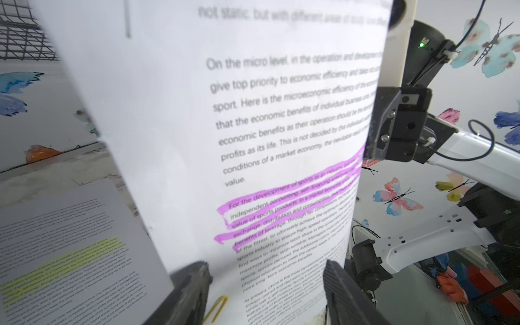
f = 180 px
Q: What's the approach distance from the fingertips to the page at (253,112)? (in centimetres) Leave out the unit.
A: 0.7
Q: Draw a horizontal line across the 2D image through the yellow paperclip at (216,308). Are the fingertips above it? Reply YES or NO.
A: YES
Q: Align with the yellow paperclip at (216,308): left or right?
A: left
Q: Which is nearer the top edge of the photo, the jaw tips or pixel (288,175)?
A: pixel (288,175)
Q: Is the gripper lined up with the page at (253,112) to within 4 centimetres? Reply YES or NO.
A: NO
